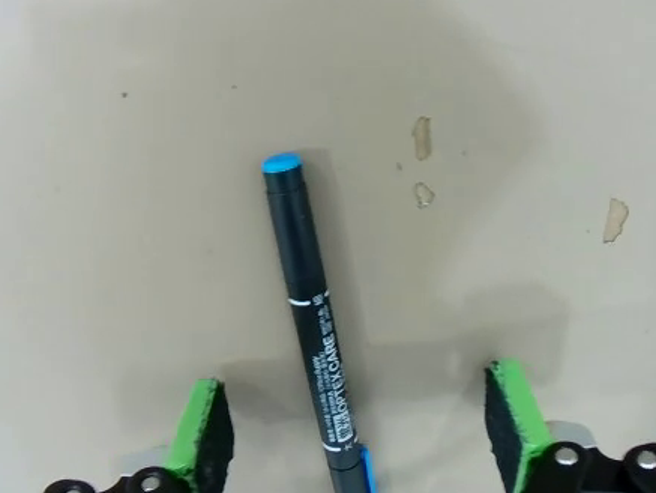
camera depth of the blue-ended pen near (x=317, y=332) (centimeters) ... 13.7
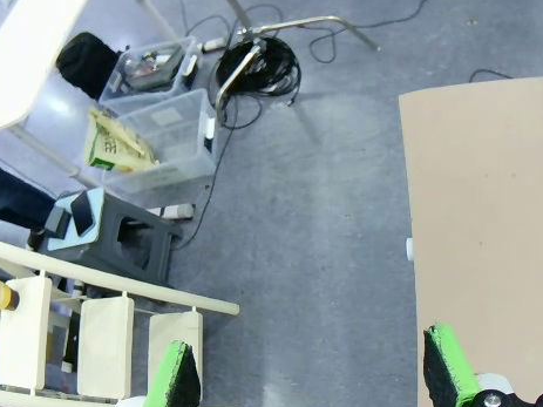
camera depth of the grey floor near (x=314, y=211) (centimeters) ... 154.4
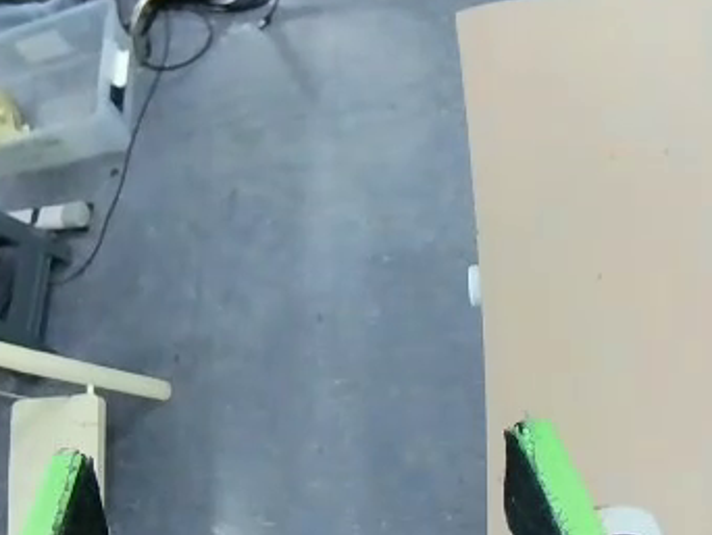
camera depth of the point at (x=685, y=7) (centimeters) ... 51.0
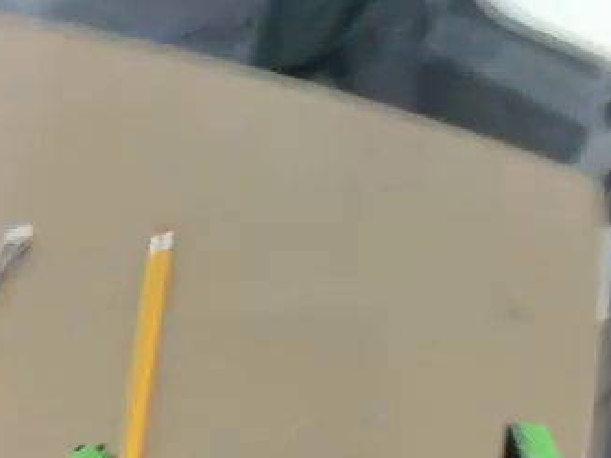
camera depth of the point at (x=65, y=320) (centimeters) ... 41.3
